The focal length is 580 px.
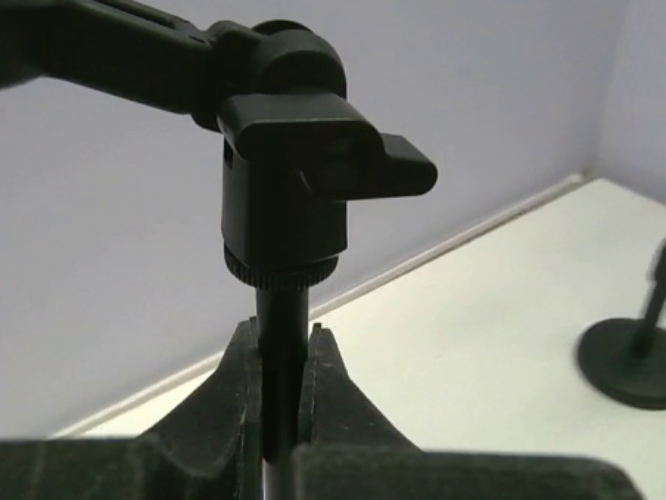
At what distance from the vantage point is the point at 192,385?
587mm

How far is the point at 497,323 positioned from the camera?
0.626 m

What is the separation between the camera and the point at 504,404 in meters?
0.539

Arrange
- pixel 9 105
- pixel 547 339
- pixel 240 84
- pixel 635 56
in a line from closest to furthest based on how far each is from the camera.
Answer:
pixel 240 84 → pixel 9 105 → pixel 547 339 → pixel 635 56

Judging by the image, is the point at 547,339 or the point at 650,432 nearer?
the point at 650,432

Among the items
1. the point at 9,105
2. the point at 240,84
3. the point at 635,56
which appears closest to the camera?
the point at 240,84

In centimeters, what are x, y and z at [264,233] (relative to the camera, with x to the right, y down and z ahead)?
(-1.1, -0.3, 9.5)

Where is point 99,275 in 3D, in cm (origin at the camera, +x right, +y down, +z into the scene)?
(-20.6, 2.2, 50.1)

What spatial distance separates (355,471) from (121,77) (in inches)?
2.79

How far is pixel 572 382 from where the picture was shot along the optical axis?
1.818ft

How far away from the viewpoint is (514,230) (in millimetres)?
761

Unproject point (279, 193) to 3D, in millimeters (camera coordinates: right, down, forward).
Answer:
(-8, -9, 91)

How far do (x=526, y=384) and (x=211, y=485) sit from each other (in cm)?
55.8

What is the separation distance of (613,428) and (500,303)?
0.601 feet

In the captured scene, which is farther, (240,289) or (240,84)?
(240,289)

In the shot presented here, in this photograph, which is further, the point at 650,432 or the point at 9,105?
the point at 650,432

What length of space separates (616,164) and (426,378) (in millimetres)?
501

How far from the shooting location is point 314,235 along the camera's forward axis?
98 mm

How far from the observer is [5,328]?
0.473 metres

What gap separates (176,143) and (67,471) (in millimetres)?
481

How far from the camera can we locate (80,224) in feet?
1.540

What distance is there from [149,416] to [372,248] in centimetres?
31.1

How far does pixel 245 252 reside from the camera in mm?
98
